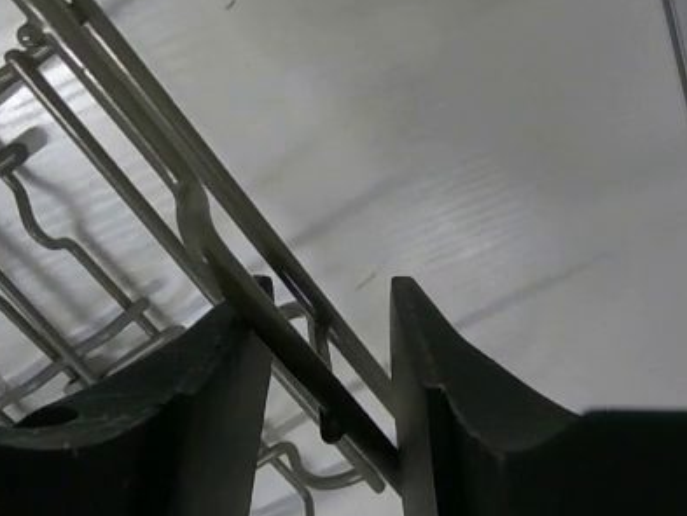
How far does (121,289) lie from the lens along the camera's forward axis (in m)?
0.215

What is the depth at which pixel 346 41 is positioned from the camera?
0.192 meters

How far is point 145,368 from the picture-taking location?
0.310ft

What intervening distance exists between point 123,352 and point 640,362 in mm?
184

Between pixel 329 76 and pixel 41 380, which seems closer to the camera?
pixel 329 76

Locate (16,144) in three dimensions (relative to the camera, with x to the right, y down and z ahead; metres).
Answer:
(-0.092, -0.032, 0.192)

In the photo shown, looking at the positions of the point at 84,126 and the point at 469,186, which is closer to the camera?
the point at 84,126

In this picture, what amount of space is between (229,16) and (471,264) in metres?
0.110

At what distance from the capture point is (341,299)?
228 millimetres

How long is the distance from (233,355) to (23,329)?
0.133 m

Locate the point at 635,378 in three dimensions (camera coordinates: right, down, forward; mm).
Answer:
(109, 45, 258)

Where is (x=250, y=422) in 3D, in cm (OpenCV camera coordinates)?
(-1.8, 3.2, 13.6)

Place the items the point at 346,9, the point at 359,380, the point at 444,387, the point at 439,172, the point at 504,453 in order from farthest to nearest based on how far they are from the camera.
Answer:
the point at 359,380
the point at 439,172
the point at 346,9
the point at 444,387
the point at 504,453

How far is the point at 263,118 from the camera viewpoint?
0.199 metres

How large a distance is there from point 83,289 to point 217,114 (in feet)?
0.228

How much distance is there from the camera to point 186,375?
0.092 m

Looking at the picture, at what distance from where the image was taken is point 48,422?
7.3 cm

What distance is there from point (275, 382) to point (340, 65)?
0.354ft

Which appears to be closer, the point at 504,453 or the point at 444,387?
the point at 504,453

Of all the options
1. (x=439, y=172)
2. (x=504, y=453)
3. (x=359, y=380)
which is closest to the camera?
(x=504, y=453)

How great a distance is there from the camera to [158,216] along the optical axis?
8.13 inches

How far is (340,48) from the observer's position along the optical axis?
193mm

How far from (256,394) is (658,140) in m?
0.156
